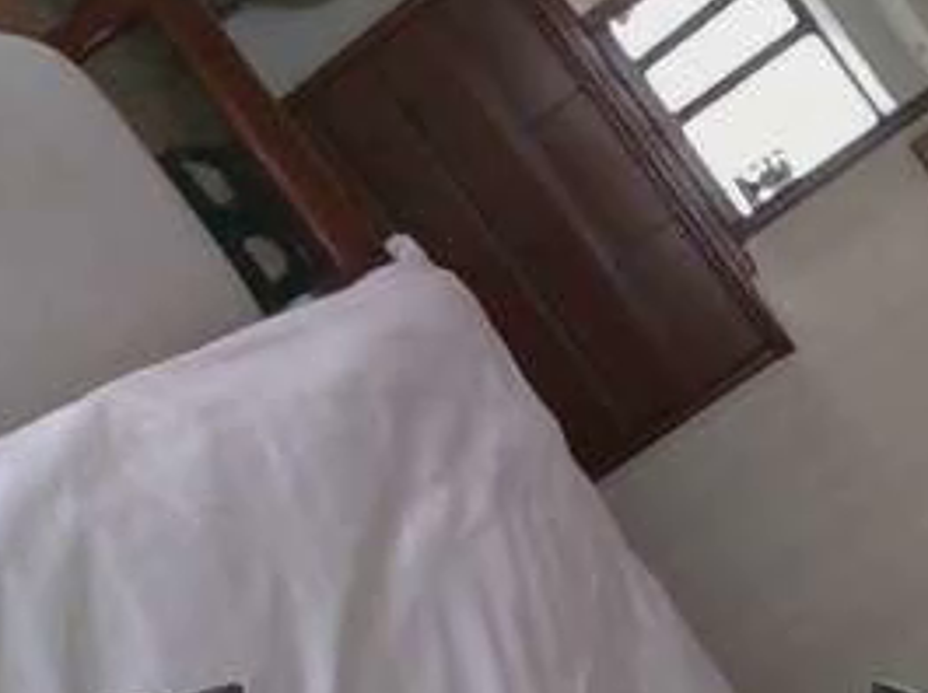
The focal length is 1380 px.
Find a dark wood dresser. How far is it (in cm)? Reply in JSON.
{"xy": [474, 124], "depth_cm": 314.5}
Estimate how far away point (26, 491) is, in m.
0.715
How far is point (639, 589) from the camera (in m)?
1.607
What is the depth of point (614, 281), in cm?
317.3
